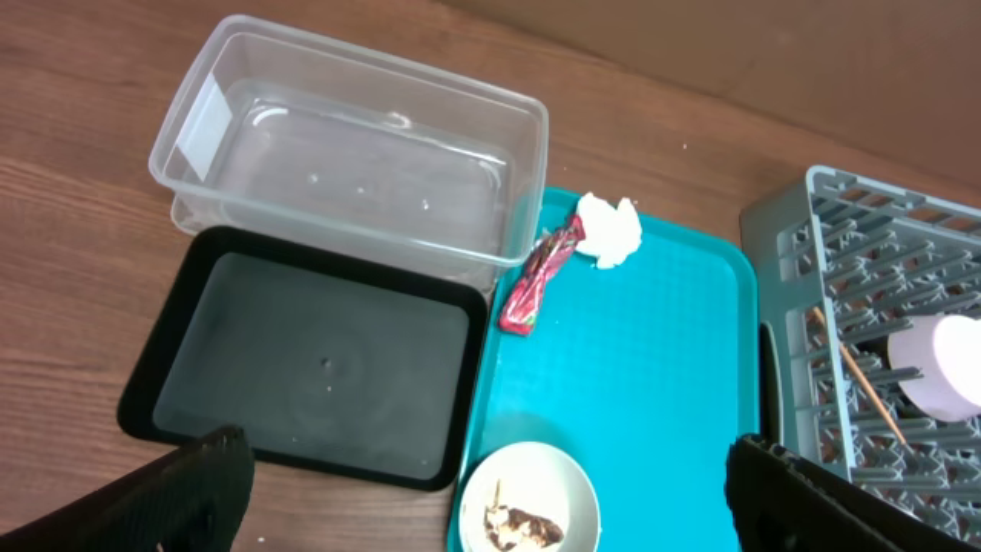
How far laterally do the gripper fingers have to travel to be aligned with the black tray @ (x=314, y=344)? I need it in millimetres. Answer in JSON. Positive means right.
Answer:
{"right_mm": -163}
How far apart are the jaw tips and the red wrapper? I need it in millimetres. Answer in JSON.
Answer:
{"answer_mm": 404}
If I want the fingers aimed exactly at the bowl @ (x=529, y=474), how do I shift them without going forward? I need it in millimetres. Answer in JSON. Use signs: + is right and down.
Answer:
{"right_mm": 34, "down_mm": 282}
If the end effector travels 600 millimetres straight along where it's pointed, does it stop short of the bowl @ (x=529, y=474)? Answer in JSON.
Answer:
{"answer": false}
